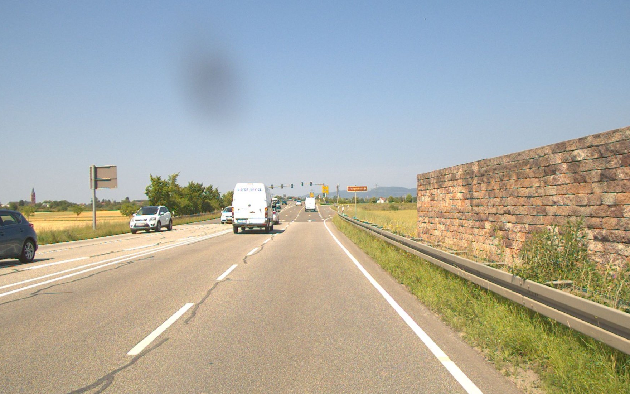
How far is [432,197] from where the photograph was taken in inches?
644

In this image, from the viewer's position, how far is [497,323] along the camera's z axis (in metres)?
6.74

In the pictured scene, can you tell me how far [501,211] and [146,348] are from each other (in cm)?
765

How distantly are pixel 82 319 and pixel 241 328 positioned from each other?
2380mm

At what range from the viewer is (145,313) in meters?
8.27

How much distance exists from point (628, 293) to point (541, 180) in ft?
15.8

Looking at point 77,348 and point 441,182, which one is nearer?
point 77,348

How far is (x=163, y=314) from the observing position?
8.23 metres

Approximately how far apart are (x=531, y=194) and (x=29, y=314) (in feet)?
26.8

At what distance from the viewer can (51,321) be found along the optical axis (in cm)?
773

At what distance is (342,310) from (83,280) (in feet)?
20.4

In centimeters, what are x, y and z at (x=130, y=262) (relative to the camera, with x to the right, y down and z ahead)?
(-494, 168, 1549)

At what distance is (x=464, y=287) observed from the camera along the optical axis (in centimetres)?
823

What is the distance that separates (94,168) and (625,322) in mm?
48173

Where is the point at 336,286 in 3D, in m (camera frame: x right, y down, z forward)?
(0.41, 1.62, 11.06)

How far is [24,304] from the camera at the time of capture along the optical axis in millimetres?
9096

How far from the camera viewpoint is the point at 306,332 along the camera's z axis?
6.92 m

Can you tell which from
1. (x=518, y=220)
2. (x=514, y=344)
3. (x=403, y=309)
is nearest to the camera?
(x=514, y=344)

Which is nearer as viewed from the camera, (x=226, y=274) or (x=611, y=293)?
(x=611, y=293)

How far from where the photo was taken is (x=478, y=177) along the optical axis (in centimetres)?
1262

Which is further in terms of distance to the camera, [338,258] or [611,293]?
[338,258]

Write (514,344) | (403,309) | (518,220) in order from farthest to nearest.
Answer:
(518,220) → (403,309) → (514,344)

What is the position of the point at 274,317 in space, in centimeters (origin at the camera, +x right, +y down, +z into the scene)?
(-56, 158, 798)
